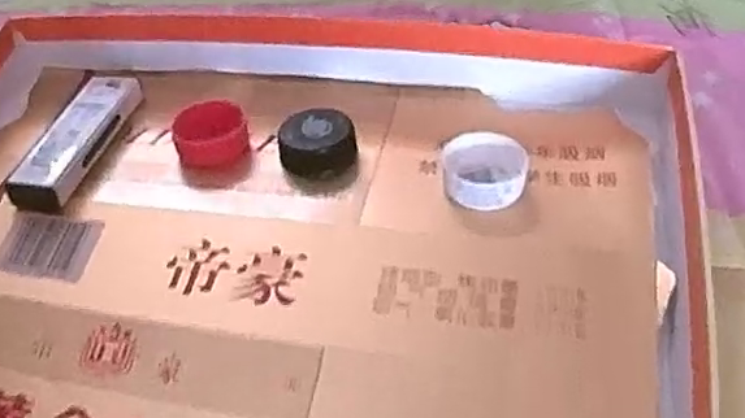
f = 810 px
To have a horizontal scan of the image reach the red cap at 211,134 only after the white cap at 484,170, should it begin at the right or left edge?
right
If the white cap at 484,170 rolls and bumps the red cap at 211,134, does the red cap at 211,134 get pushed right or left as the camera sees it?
left
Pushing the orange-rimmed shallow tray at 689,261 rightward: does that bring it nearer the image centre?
no
